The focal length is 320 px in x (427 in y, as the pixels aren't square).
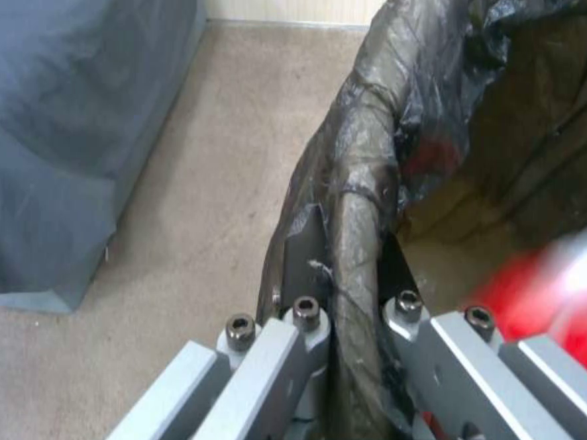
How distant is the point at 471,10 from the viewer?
0.501ft

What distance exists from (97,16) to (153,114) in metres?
0.185

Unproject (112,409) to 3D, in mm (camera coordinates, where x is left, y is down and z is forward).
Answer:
(264, 209, 464)

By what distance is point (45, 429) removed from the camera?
1.485 ft

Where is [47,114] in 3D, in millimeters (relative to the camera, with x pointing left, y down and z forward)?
(302, -97, 394)

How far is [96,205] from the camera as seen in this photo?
16.94 inches

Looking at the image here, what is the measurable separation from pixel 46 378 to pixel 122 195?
25.4 cm

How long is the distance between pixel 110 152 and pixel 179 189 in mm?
179

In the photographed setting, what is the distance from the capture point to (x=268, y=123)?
77.1 centimetres

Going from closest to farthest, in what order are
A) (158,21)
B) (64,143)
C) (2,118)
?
(2,118) < (64,143) < (158,21)

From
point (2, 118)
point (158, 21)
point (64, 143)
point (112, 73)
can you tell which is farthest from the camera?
point (158, 21)

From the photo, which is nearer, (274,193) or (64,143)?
(64,143)

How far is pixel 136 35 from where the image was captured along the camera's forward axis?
1.843 feet

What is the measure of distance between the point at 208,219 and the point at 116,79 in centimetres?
23.6

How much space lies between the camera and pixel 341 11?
952 mm

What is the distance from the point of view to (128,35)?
54.0 cm

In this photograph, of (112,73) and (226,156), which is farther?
(226,156)

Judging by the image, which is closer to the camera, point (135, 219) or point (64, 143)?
point (64, 143)

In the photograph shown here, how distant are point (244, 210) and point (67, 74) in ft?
1.062

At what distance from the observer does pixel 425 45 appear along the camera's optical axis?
14.3cm

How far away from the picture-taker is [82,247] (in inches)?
16.89

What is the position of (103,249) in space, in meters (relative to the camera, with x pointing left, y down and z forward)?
(0.350, 0.041, 0.590)

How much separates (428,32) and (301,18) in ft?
3.030
